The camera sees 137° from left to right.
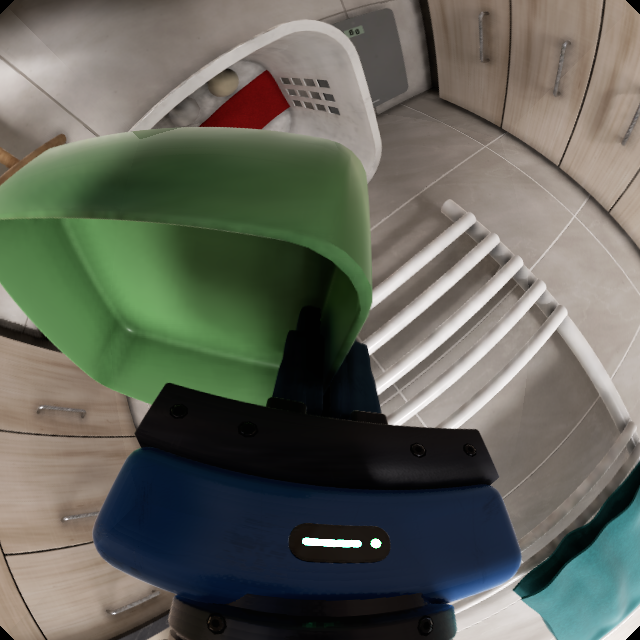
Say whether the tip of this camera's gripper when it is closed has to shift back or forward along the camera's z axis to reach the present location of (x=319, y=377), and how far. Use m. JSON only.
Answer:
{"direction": "back", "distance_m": 0.058}

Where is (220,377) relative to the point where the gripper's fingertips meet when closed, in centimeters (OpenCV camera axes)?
(-9.1, 4.5, 7.1)

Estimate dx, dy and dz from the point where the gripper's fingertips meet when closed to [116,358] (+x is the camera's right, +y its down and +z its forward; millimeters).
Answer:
(-202, 32, 54)

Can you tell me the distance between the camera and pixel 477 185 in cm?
49.6

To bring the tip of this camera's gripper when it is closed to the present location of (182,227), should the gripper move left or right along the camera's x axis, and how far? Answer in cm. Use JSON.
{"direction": "left", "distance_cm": 7.6}

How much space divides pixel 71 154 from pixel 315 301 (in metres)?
0.16

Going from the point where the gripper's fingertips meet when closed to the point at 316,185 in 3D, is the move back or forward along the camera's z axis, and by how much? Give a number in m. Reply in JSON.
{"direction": "back", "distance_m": 0.096}

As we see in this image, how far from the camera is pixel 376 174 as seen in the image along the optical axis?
59.2 centimetres

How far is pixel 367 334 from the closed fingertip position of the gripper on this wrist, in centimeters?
35.6

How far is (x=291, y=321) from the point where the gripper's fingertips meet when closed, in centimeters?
3.8

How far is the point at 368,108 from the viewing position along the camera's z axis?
0.36 m

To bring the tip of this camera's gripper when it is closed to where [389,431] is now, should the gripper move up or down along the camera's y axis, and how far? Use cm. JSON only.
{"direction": "down", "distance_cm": 2.3}

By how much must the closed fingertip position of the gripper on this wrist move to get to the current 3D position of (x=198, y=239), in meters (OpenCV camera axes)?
(-0.068, -0.050, -0.022)

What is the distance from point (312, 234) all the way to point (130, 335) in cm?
26.5

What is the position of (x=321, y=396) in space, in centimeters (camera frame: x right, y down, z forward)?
(0.1, 2.6, 8.8)

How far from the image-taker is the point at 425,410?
426 millimetres

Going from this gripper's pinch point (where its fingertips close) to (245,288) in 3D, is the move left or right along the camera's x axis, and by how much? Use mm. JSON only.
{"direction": "left", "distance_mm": 48}

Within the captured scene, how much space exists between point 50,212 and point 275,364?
0.698 ft

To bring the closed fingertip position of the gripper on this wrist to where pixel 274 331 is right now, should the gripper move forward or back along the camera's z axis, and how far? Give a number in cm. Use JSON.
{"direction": "forward", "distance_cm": 4.4}

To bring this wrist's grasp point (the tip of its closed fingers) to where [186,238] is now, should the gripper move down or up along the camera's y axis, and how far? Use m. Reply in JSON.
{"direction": "up", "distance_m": 0.052}
